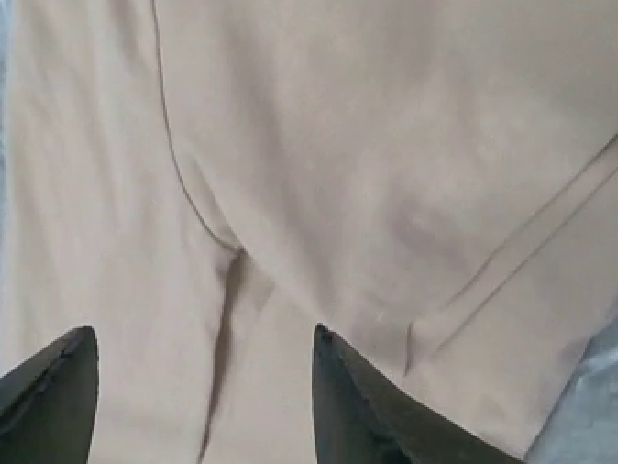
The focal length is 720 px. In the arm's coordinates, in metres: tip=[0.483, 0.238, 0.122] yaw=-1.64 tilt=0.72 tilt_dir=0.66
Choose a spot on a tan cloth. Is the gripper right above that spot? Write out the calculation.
Tan cloth: pixel (398, 81)
Where the gripper would land: (379, 215)
Gap right in the picture ~ 0.003 m
Gap up in the picture ~ 0.042 m
Picture right, in the arm's axes = (cos(yaw), sin(yaw)) = (cos(-1.64), sin(-1.64)) = (-0.069, -0.998)
Picture up, in the arm's axes = (-sin(yaw), cos(yaw)) = (0.998, -0.069)
Move = gap right * picture right + gap up * picture up = 0.003 * (-0.069, -0.998) + 0.042 * (0.998, -0.069) = (0.042, -0.006) m
New position = tip + move = (0.483, 0.238) + (0.042, -0.006) = (0.525, 0.232) m
Length of the move = sqrt(0.042**2 + (-0.006)**2) = 0.042 m
Lined up (within 0.02 m)? 0.042 >= 0.02, so no
